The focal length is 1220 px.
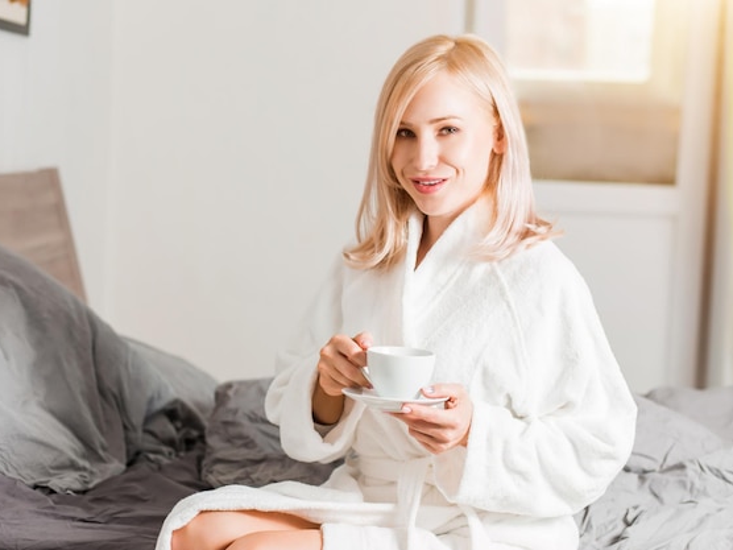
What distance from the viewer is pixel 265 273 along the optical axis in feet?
13.8

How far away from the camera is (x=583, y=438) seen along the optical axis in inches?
69.9

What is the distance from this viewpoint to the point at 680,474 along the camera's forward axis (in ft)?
7.97

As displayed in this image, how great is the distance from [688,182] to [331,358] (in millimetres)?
2722

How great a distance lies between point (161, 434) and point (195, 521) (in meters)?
0.91

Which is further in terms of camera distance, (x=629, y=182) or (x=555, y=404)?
(x=629, y=182)

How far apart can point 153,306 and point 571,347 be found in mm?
2613

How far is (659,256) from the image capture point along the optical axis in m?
4.20

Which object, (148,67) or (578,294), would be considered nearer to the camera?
(578,294)

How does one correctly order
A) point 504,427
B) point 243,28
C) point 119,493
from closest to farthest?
point 504,427, point 119,493, point 243,28

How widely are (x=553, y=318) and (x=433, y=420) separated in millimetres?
322

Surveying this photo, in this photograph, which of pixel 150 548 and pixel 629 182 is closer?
pixel 150 548

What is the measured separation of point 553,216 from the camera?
4175 millimetres

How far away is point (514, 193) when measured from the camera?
1.98 m

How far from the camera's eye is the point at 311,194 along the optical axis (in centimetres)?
416

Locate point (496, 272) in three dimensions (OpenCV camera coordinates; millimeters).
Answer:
(204, -4, 1921)

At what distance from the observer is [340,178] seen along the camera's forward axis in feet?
13.6

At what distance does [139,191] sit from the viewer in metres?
4.18

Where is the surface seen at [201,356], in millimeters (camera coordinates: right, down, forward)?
(-578, 286, 4252)

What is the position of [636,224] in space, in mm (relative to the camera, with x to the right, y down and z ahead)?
(927, -172, 4202)

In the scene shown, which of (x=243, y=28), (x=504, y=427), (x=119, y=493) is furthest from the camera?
(x=243, y=28)

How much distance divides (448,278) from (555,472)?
36 cm

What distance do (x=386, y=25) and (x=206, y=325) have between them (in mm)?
1194
